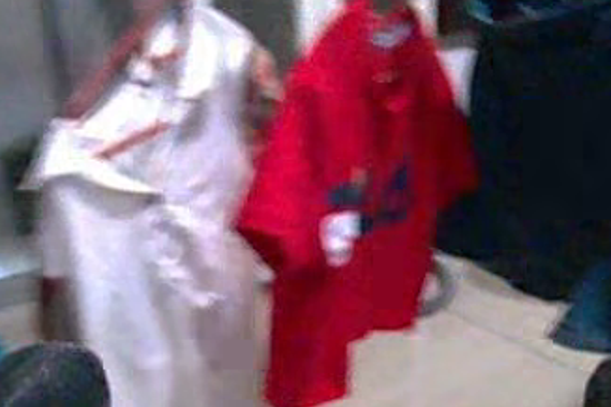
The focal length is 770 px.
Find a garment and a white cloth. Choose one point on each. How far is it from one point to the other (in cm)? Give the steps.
Garment: at (364, 158), depth: about 76.9 cm
White cloth: at (152, 257), depth: about 67.4 cm
Gap in the image plane: about 22.1 cm
Depth gap = 76.9 - 67.4 = 9.5 cm
Straight-line distance = sqrt(gap in the image plane^2 + depth gap^2) = sqrt(22.1^2 + 9.5^2) = 24.1 cm
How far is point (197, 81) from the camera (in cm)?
69.0
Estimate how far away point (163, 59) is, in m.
0.67
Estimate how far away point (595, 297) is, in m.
0.75
